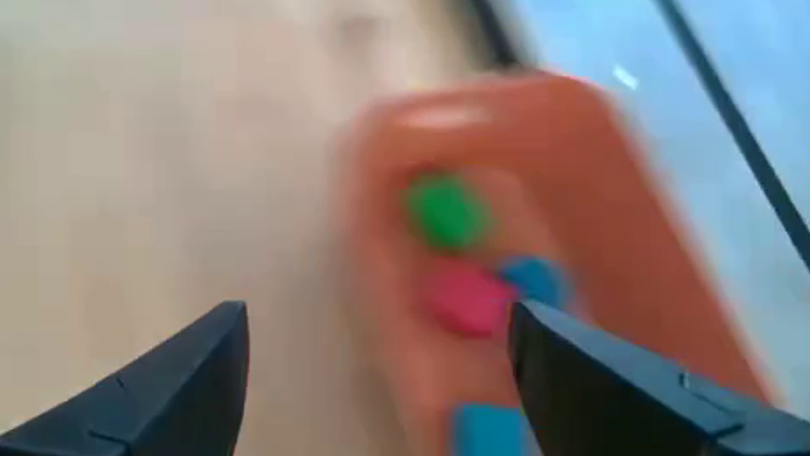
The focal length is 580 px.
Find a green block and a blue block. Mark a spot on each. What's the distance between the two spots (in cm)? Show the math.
Green block: pixel (446, 205), depth ≈ 29.1 cm
Blue block: pixel (489, 426), depth ≈ 25.8 cm
Gap in the image plane ≈ 10.1 cm
Depth gap = 29.1 - 25.8 = 3.3 cm
Distance = sqrt(gap in the image plane^2 + depth gap^2) = sqrt(10.1^2 + 3.3^2) = 10.6 cm
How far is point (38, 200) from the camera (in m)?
0.280
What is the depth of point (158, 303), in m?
0.274
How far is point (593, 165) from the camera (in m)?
0.272
